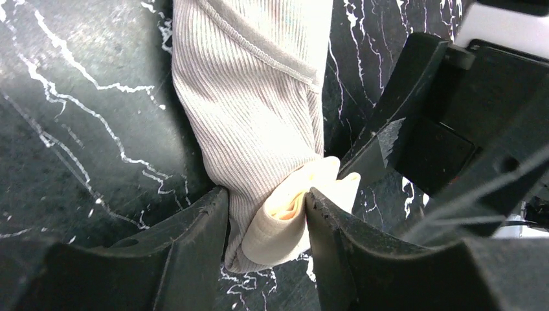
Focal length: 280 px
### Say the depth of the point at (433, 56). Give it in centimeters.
About 15.8 cm

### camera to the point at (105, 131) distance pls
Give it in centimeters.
About 11.3 cm

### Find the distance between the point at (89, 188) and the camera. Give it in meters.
About 0.113 m

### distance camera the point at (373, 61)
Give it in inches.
About 8.6 in

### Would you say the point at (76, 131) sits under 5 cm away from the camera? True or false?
False

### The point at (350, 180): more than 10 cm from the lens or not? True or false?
True

